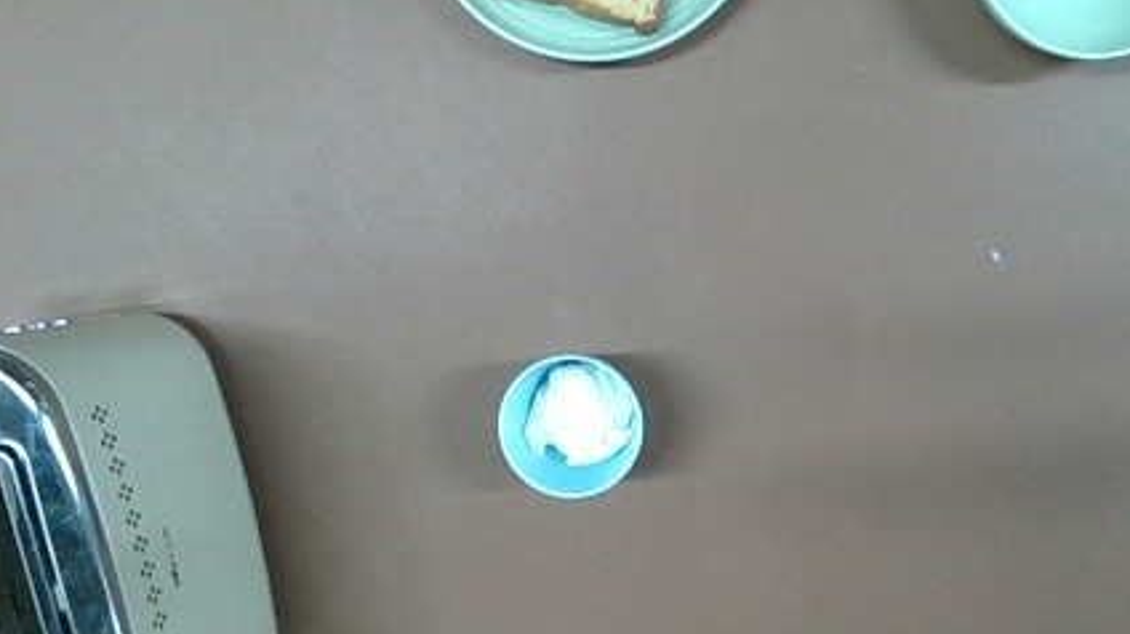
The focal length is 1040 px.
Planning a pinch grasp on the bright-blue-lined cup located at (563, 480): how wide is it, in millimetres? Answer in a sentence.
To fit around the bright-blue-lined cup located at (563, 480), the fingers should spread 81 mm.

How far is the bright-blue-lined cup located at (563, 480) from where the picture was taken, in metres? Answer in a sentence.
From the lens, the bright-blue-lined cup located at (563, 480) is about 0.570 m away.

